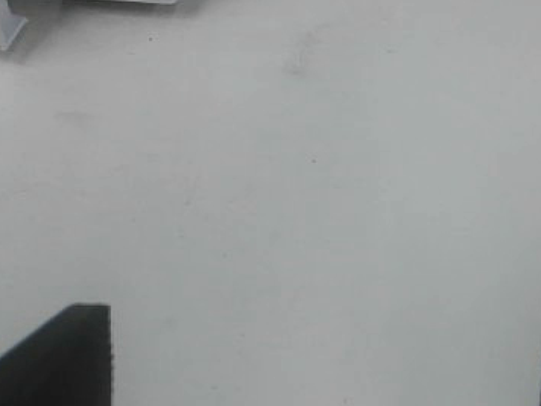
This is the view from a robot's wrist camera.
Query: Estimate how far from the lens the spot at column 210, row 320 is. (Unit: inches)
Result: 15.5in
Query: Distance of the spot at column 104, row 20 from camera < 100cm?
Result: yes
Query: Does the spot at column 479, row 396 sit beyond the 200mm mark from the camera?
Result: yes
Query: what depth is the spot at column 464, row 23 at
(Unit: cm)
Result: 52.2cm
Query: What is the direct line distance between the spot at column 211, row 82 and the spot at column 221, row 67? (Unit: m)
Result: 0.015m
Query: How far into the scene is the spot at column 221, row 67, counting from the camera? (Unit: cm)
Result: 50.2cm
